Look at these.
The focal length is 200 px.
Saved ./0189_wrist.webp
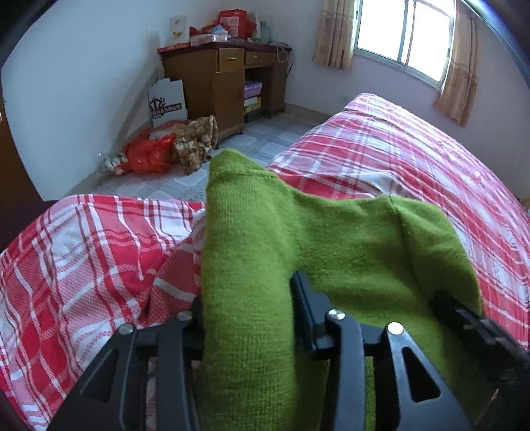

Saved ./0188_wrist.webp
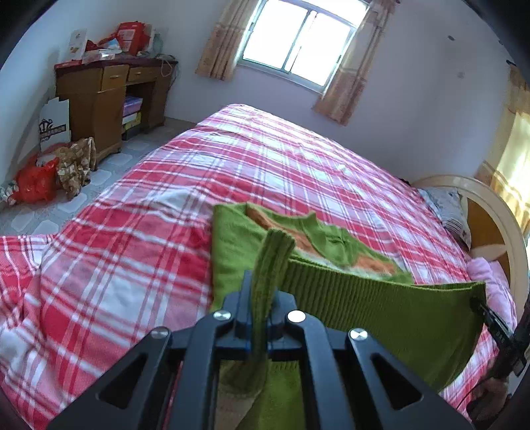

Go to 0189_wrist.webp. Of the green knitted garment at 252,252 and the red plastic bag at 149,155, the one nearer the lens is the green knitted garment.
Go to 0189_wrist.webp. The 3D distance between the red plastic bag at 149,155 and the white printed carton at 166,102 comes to four hundred seventy-two millimetres.
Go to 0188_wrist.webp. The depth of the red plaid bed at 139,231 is two hundred twenty-one millimetres.
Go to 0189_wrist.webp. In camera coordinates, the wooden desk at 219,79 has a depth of one thousand fifty-two millimetres.
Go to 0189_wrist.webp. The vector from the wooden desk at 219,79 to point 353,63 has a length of one thousand three hundred forty-six millimetres.
